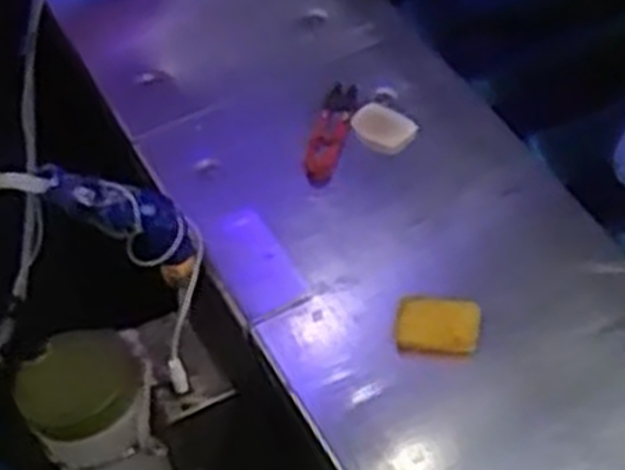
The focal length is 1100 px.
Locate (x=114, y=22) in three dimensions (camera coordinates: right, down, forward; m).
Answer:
(-0.164, -0.176, 0.964)

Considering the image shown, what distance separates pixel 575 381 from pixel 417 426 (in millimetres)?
101

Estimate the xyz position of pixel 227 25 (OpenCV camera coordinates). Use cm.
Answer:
(-6.5, -16.5, 90.2)

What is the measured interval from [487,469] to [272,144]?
29.7 centimetres

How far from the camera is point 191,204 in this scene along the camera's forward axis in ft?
2.459

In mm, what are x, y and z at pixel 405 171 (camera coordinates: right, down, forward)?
(66, -45, 783)

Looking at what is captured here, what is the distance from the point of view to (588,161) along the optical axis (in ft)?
2.802

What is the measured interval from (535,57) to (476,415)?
0.399 m

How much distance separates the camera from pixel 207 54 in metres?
0.886

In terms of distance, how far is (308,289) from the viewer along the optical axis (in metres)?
0.712

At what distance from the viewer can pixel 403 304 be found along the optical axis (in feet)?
2.248

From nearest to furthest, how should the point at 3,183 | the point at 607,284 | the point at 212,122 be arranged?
the point at 3,183, the point at 607,284, the point at 212,122

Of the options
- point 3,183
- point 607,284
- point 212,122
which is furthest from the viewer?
point 212,122

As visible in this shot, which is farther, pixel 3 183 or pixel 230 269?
pixel 230 269

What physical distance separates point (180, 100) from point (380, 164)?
0.167m

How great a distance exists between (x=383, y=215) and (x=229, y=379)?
0.151 m

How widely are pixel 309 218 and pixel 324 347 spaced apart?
104 millimetres

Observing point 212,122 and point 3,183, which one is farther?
point 212,122

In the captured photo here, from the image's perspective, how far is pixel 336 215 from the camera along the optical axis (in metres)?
0.747

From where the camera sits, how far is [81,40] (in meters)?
0.949

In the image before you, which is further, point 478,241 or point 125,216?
point 478,241

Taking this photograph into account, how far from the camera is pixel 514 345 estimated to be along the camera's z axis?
676mm

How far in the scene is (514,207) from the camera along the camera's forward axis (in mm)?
753
